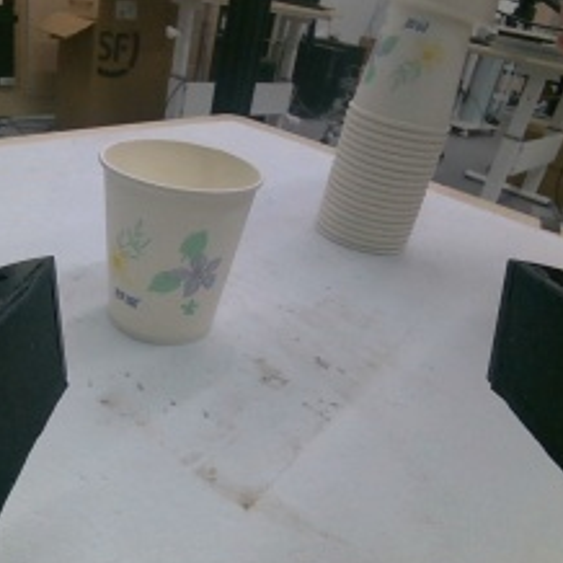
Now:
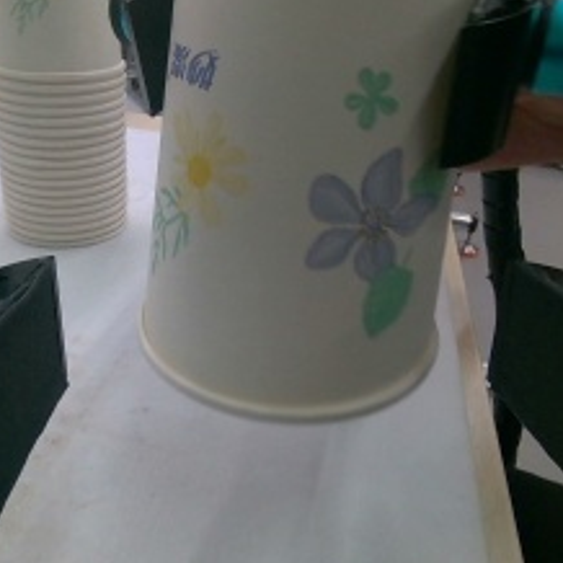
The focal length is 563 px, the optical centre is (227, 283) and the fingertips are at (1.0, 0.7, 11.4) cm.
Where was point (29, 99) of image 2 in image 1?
[379, 137]
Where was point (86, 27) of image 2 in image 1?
[438, 97]
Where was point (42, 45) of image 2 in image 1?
[404, 101]
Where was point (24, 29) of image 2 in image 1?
[396, 88]
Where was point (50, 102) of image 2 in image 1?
[393, 142]
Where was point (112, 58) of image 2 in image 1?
[445, 122]
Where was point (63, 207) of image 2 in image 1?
[373, 221]
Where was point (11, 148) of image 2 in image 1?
[349, 168]
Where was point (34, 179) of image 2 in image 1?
[359, 194]
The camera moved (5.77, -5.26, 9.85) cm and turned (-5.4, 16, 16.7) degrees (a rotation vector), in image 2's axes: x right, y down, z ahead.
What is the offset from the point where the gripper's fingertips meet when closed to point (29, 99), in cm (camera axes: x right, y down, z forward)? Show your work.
Same point in image 1: (379, 137)
Lens distortion: small
With the camera's turn undone = (379, 137) rotated by (5.4, -16, -16.7) degrees = (167, 68)
Disparity in x = 167 − 29 = 138 px
Pixels from centre = 167 − 227 = -60 px
Depth = (focal length × move right − pixels from centre × move ahead) / disparity = (563 × 5.77 − (-60) × 9.85) / 138 = (3248.51 − (-591)) / 138 = 3839.51 / 138 = 27.8 cm
Right of the camera = (x − centre x) × depth / focal length = (29 − 227) × 27.8 / 563 = -9.8 cm
Down from the camera = (y − centre y) × depth / focal length = (99 − 283) × 27.8 / 563 = -9.1 cm
From the fingertips = (right, down, depth) − fingertips = (-9.8, -9.1, 27.8) − (1.0, 0.7, 11.4) = (-10.8, -9.8, 16.4) cm
Between the fingers? no
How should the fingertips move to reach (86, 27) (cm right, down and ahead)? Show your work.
Same point in image 1: (438, 97)
Lens distortion: small
With the camera's turn undone = (438, 97) rotated by (5.4, -16, -16.7) degrees = (211, 17)
Disparity in x = 211 − 86 = 125 px
Pixels from centre = 211 − 227 = -16 px
Depth = (focal length × move right − pixels from centre × move ahead) / disparity = (563 × 5.77 − (-16) × 9.85) / 125 = (3248.51 − (-157.6)) / 125 = 3406.11 / 125 = 27.2 cm
Right of the camera ≈ -6.9 cm
Down from the camera ≈ -12.6 cm
From the fingertips = (right, down, depth) − fingertips = (-6.9, -12.6, 27.2) − (1.0, 0.7, 11.4) = (-7.9, -13.3, 15.8) cm
Between the fingers? no
